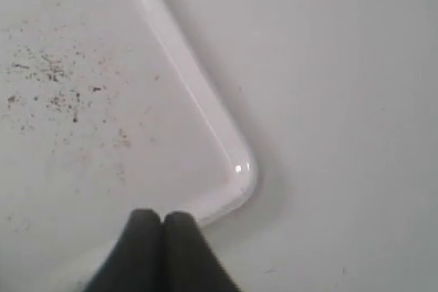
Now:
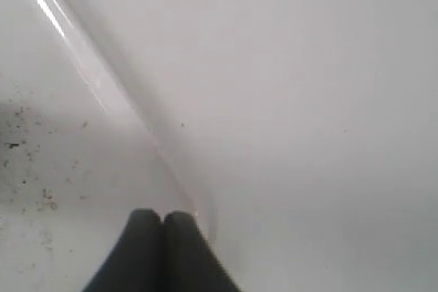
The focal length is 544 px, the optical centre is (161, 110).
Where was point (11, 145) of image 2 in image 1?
[94, 89]
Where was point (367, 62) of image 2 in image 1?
[410, 50]
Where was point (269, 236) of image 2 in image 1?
[308, 191]
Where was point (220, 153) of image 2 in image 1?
[272, 116]
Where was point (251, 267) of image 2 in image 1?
[291, 214]
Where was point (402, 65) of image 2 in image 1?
out of view
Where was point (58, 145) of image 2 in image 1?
[133, 93]
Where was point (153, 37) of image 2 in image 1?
[220, 8]
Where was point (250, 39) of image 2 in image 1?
[306, 18]
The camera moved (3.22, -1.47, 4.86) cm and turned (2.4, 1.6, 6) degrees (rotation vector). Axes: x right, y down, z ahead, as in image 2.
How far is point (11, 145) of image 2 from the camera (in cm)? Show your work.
Match in image 1: (94, 89)
Lens distortion: small
Without the rotation = (94, 89) rotated by (-2.4, -1.6, -6) degrees = (78, 120)
Parallax in x = 78 - 11 = 67 px
Pixels from centre = 78 - 161 = -83 px
Depth = (focal length * move right - pixels from centre * move ahead) / parallax = (544 * 3.22 - (-83) * 4.86) / 67 = (1751.68 - (-403.38)) / 67 = 2155.06 / 67 = 32.2 cm
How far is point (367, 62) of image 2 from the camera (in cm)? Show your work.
Match in image 1: (410, 50)
Lens distortion: small
Without the rotation = (410, 50) rotated by (-2.4, -1.6, -6) degrees = (384, 49)
Parallax in x = 384 - 367 = 17 px
Pixels from centre = 384 - 161 = 223 px
Depth = (focal length * move right - pixels from centre * move ahead) / parallax = (544 * 3.22 - 223 * 4.86) / 17 = (1751.68 - 1083.78) / 17 = 667.9 / 17 = 39.3 cm
